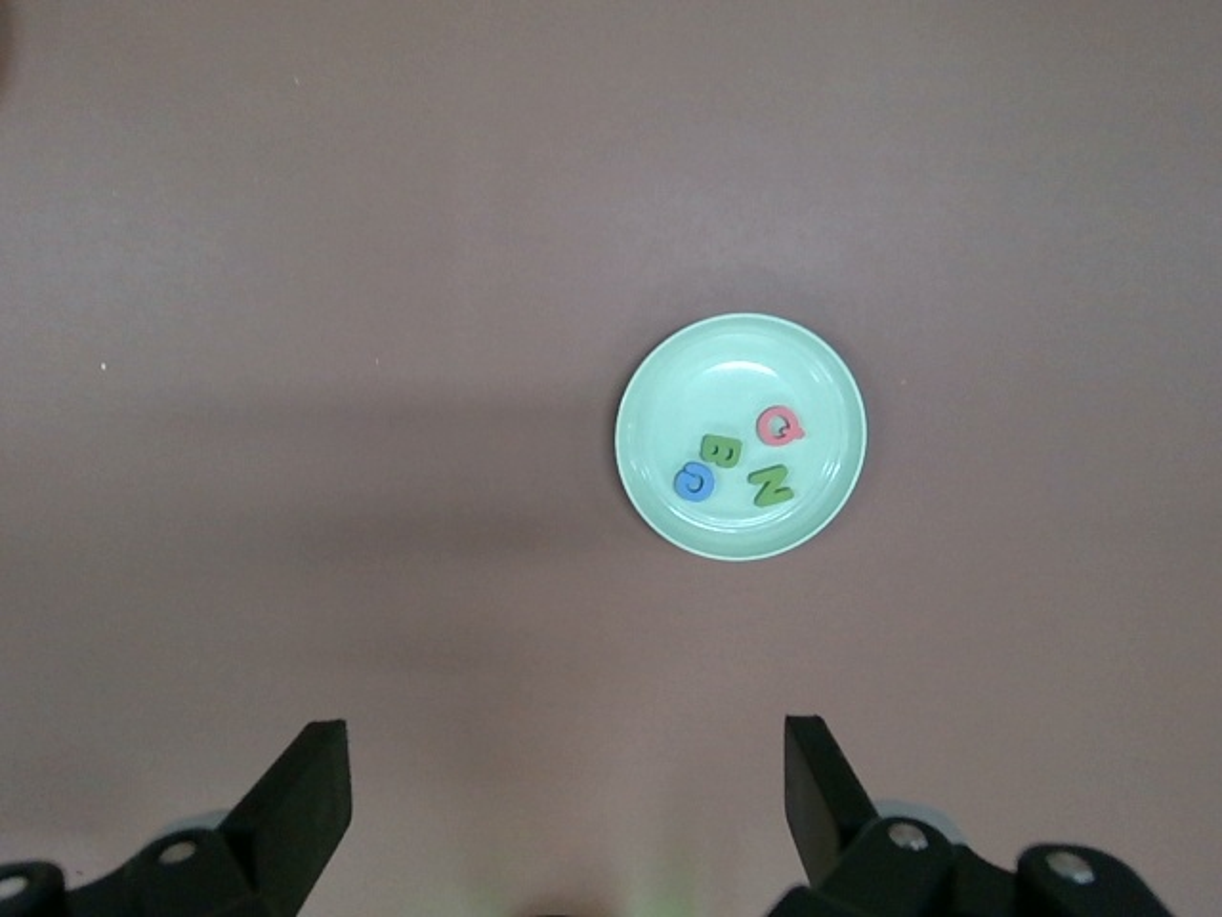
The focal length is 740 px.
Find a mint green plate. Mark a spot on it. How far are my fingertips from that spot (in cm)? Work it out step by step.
Where the fingertips would meet: at (566, 730), depth: about 16.4 cm
Mint green plate: at (736, 362), depth: about 58.9 cm
Forward = object depth - fingertip depth = 58.9 - 16.4 = 42.5 cm
Right of the fingertips: about 10.7 cm
Down from the fingertips: about -13.9 cm
Total distance = sqrt(forward^2 + right^2 + down^2) = sqrt(42.5^2 + 10.7^2 + (-13.9)^2) = 46.0 cm
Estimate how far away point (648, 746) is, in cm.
66.1
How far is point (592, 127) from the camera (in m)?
0.559
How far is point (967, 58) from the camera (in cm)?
54.3
